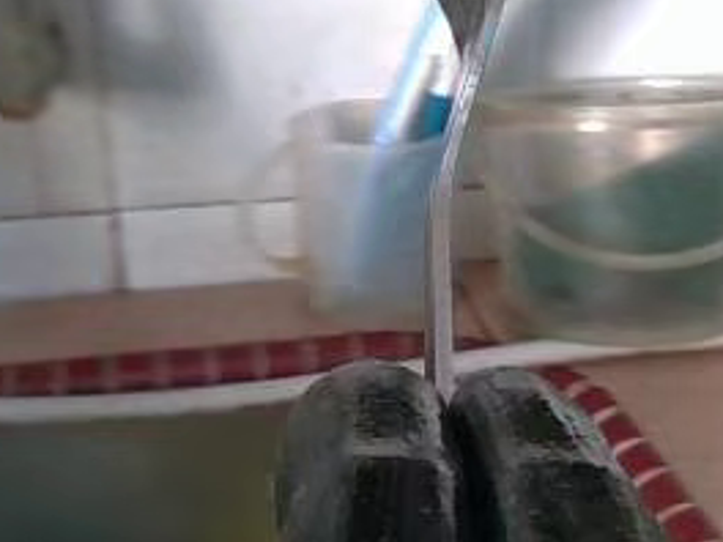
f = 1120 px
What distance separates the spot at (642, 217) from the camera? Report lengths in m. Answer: About 0.39 m
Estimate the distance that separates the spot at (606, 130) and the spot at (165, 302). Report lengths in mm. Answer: About 202 mm
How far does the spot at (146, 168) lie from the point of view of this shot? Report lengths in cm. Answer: About 47 cm
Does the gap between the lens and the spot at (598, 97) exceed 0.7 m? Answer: No
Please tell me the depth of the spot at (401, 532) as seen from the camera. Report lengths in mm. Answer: About 69 mm
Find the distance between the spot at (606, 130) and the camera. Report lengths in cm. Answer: About 39 cm
